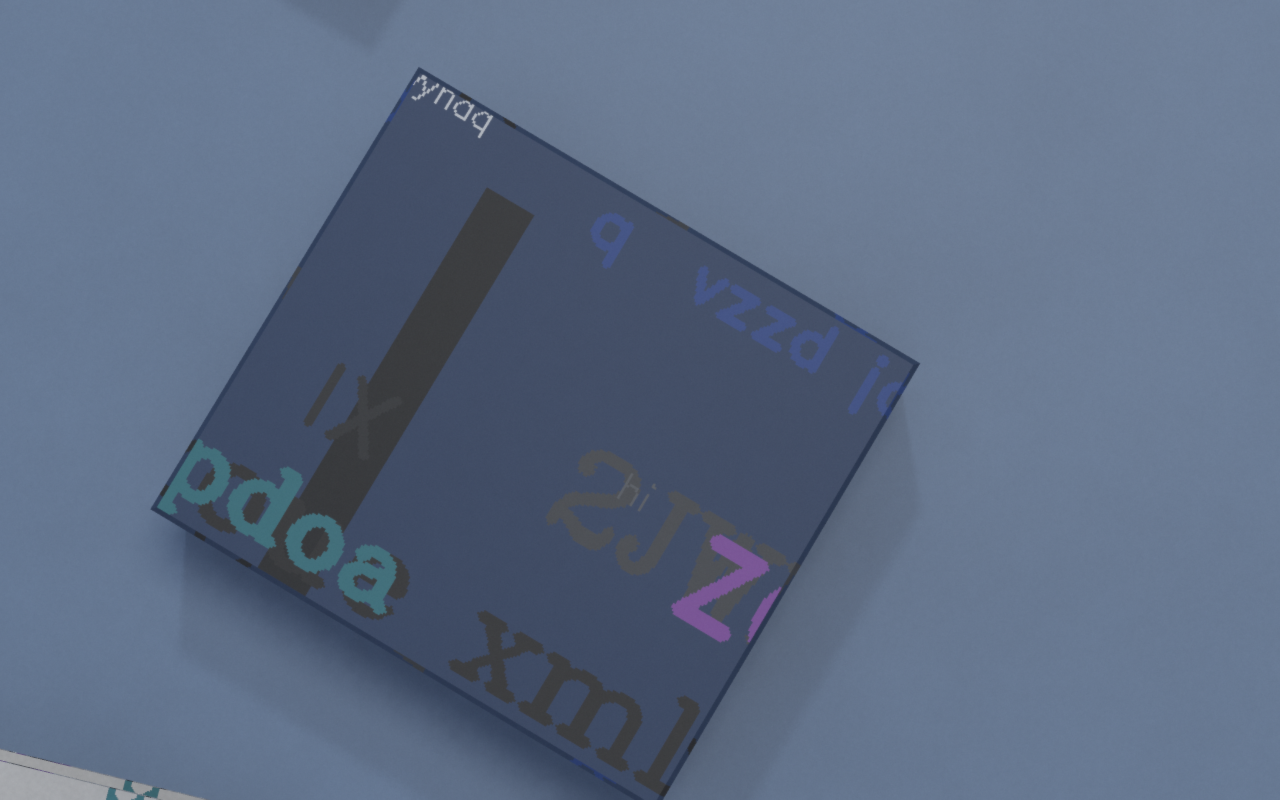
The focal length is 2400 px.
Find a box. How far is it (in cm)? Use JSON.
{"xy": [536, 438], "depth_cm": 33.7}
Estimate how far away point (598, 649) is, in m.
0.335
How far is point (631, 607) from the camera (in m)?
0.335
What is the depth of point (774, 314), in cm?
33.8
